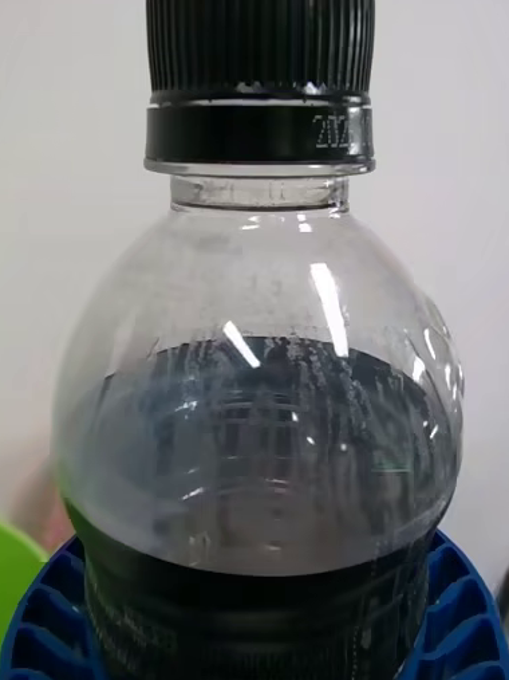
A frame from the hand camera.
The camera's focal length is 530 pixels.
- Can you tell how far the spot at pixel (x=497, y=427) is from the camera in cm?
- around 102.5cm
- What distance separates the spot at pixel (x=22, y=319) from the camera in cm?
- around 41.9cm
- From where this photo was taken, how far away is the spot at pixel (x=115, y=46) in cm?
- around 40.1cm
- depth from camera for the spot at pixel (x=67, y=125)
(in cm)
- around 39.9cm
- What distance is the spot at pixel (x=10, y=445) from the camera at in cm?
- around 44.1cm
- Which is nearer in depth, the spot at pixel (x=86, y=107) or the spot at pixel (x=28, y=496)?
- the spot at pixel (x=86, y=107)
- I'm wondering how far the spot at pixel (x=67, y=125) is from the spot at pixel (x=10, y=445). (in cm)
- around 26.2cm
